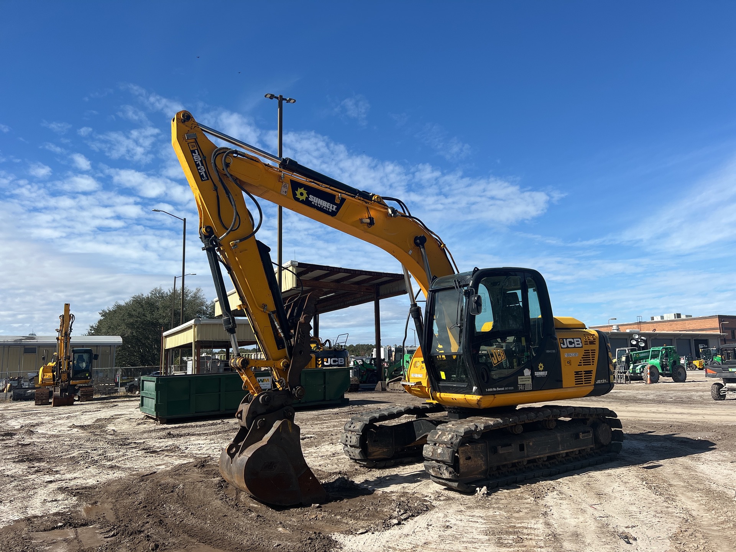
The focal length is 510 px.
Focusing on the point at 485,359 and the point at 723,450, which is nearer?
the point at 485,359

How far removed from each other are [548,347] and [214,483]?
17.3 feet

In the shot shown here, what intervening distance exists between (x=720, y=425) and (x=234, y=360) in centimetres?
1219

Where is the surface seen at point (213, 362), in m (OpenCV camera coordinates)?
(-9.47, 5.32, 31.27)

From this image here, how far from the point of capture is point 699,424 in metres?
12.7

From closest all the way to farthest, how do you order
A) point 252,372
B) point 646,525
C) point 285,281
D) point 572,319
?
point 646,525, point 252,372, point 572,319, point 285,281

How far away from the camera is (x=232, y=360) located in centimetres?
662

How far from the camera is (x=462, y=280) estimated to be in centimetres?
734

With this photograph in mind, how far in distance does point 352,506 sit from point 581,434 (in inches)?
172

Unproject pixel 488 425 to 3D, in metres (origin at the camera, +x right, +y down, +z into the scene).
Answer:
(1.66, 2.06, 7.01)

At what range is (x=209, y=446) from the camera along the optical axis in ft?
35.6

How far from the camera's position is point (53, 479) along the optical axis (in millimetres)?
8117

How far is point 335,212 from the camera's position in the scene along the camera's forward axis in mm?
7805

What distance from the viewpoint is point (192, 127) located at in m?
6.90

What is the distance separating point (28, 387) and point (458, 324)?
3142 centimetres

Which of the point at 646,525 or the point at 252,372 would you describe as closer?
the point at 646,525

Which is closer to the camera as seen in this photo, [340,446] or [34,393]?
[340,446]

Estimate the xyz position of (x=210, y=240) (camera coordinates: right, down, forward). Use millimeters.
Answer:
(-2069, -470, 6695)

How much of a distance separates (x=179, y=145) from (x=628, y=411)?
49.7 ft

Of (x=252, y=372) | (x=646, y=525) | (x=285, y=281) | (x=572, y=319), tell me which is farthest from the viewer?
(x=285, y=281)

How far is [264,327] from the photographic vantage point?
681 centimetres

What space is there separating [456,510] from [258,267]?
3.96 m

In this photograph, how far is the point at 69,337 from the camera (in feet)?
83.7
